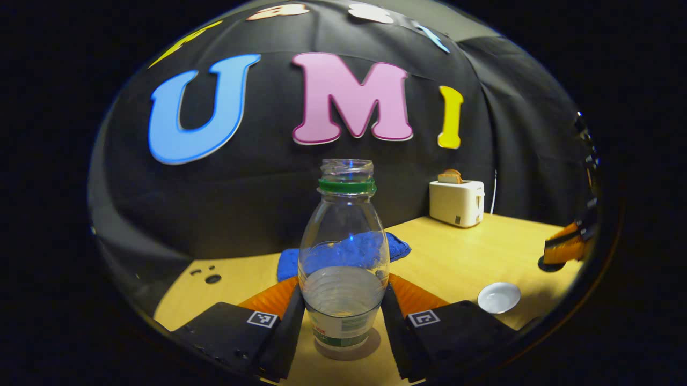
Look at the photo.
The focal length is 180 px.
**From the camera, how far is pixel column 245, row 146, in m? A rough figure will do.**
0.32 m

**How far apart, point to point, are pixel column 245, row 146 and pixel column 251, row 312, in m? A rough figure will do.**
0.37 m

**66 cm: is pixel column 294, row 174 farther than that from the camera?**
nope

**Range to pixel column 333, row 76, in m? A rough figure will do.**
0.33 m

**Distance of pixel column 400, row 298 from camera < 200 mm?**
yep

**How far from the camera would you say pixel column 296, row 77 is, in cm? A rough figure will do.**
30 cm

